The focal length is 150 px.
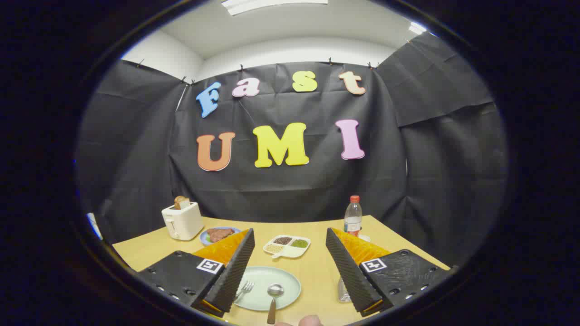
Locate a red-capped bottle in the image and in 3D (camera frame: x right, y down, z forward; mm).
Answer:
(352, 216), at (198, 193, 440)

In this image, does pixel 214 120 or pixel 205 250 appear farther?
pixel 214 120

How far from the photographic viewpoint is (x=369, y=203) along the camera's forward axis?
35.26 inches

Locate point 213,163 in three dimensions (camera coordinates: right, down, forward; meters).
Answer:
(-0.566, -0.022, 0.918)

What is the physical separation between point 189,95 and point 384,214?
6.574 feet

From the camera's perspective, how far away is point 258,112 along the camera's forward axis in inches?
37.97

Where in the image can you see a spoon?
(274,294)

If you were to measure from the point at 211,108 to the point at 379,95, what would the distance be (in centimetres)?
140.2

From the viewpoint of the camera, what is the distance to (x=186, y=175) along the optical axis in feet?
2.880

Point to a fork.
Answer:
(244,288)

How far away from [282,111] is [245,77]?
0.546 m

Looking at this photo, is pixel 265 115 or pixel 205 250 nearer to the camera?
pixel 205 250

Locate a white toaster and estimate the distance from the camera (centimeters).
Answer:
(183, 220), 42.7 centimeters

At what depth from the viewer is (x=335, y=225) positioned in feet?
2.206

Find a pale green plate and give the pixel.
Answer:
(272, 276)

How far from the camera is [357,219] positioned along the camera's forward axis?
16.98 inches

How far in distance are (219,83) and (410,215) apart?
197.6 centimetres

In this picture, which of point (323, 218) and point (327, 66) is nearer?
point (323, 218)

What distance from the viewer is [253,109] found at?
0.965 metres

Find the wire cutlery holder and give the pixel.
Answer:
(343, 291)

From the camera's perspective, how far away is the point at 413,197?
74.8cm

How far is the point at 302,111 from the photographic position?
98.5 cm

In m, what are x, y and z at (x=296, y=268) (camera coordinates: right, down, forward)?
(0.007, 0.359, 0.341)
